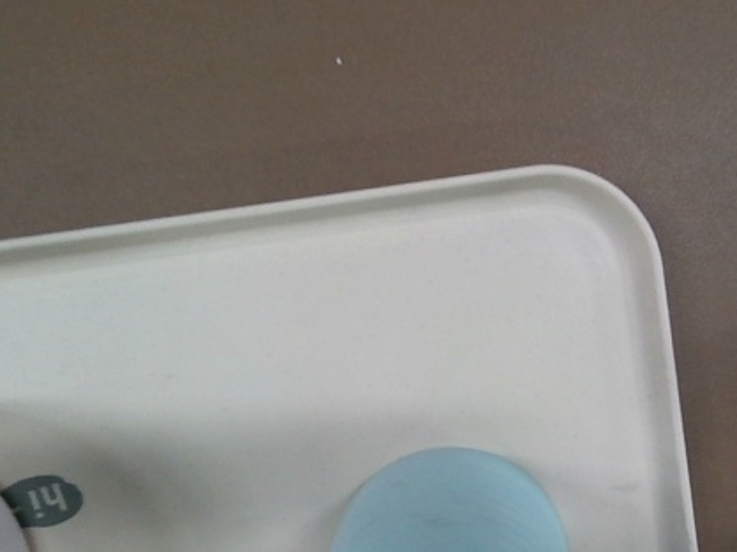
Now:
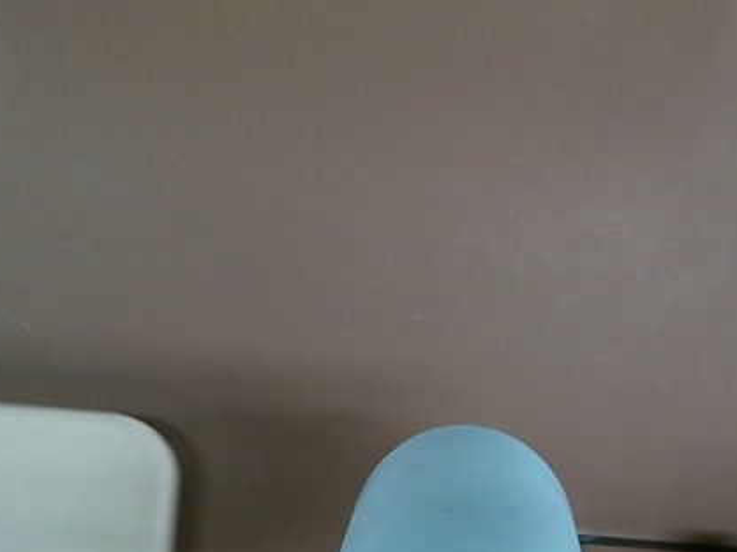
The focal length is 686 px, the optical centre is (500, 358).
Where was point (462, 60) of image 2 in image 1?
out of view
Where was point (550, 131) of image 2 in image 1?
out of view
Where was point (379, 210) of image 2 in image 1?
out of view
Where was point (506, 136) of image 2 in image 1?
out of view
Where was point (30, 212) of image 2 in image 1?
out of view
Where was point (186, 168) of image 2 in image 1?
out of view
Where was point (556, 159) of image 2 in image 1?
out of view
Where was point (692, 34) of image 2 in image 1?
out of view
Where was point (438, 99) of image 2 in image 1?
out of view
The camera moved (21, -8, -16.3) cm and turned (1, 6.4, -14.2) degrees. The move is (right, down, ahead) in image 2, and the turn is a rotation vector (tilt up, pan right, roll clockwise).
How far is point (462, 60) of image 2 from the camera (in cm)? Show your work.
In image 1: out of view, so can't triangulate
Estimated depth ≈ 39.0 cm
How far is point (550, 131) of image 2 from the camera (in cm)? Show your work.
In image 1: out of view, so can't triangulate
Estimated depth ≈ 40.1 cm
